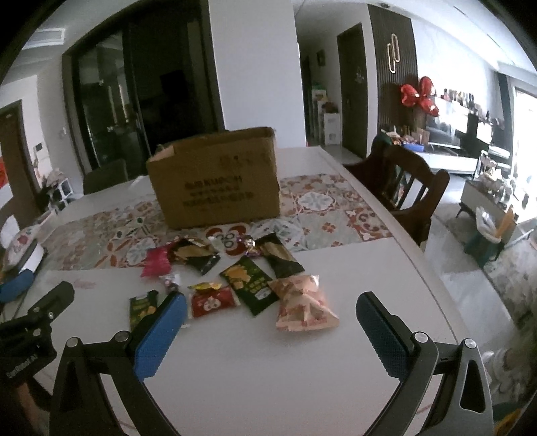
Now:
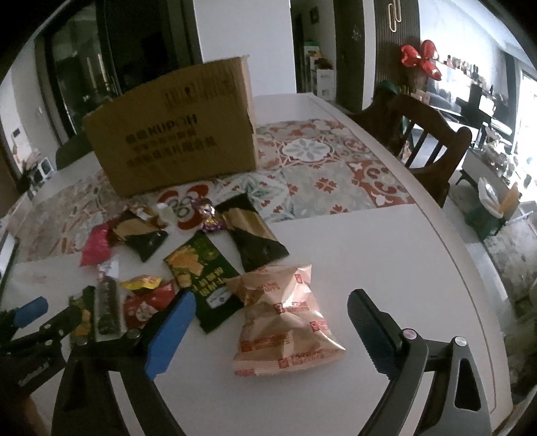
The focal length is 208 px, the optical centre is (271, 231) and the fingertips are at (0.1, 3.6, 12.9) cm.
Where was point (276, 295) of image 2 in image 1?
[299, 286]
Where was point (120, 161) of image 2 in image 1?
[177, 201]
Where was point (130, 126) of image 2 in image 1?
[190, 176]
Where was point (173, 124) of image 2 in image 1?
[223, 180]
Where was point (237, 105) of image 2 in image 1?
[270, 171]
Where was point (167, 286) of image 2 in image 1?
[226, 288]
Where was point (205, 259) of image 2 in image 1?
[251, 272]
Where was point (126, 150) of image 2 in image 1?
[184, 193]
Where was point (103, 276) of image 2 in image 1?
[169, 283]
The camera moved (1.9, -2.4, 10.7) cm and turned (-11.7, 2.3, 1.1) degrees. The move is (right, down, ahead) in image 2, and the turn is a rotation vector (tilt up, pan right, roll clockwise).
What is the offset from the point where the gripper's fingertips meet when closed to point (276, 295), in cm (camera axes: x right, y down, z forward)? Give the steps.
In image 1: (299, 286)
Lens distortion: small
Corrected for the turn = (299, 286) rotated by (11.7, -2.3, -1.1) degrees = (290, 242)
Parallax in y = 242 - 295 = -53 px
Pixels from centre = 242 - 231 = 11 px
Depth = (focal length * move down - pixels from centre * move ahead) / parallax = (208 * (-2.4) - 11 * 10.7) / (-53) = (-499.2 - 117.7) / (-53) = -616.9 / (-53) = 11.6 cm
Right of the camera = (x - centre x) * depth / focal length = (276 - 271) * 11.6 / 208 = 0.3 cm
Down from the camera = (y - centre y) * depth / focal length = (295 - 231) * 11.6 / 208 = 3.6 cm
From the fingertips = (right, down, depth) - fingertips = (0.3, 3.6, 11.6) - (0.1, 3.6, 12.9) = (0.2, 0.0, -1.3) cm
Would closing now pinch that exact spot? yes
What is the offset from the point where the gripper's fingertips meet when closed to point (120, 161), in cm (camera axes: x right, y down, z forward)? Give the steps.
In image 1: (177, 201)
Lens distortion: too large to triangulate
Depth by eye ~ 21.5 cm
Right of the camera ~ -20.7 cm
Down from the camera ~ -9.4 cm
From the fingertips = (right, down, depth) - fingertips = (-20.7, -9.4, 21.5) - (0.1, 3.6, 12.9) = (-20.8, -13.0, 8.6) cm
Would closing now pinch that exact spot? no
